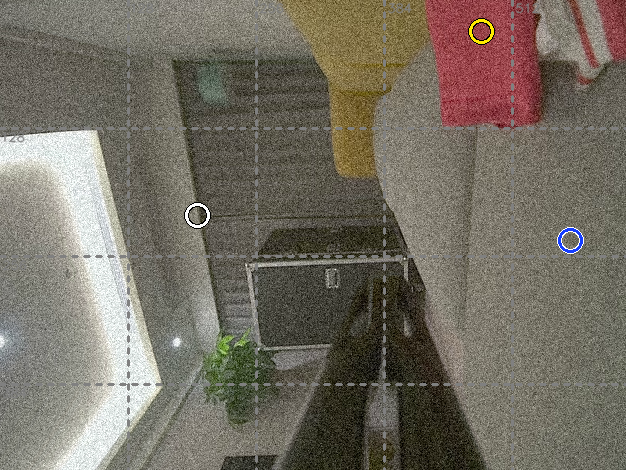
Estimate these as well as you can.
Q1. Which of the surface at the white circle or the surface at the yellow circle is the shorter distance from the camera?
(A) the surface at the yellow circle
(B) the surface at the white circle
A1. A

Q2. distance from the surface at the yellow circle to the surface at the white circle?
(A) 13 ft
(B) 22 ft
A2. A

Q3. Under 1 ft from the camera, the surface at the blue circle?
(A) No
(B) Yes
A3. B

